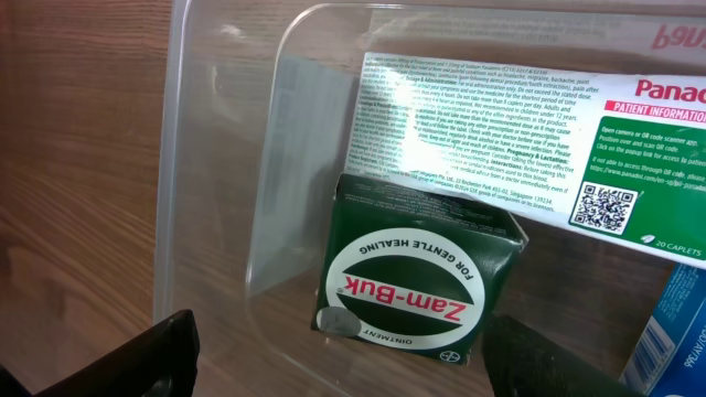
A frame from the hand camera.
**The green Zam-Buk tin less wide than 3 cm? Return a boolean.**
false

**Could you estimate how far the green Zam-Buk tin is from the camera?**
around 11.7 cm

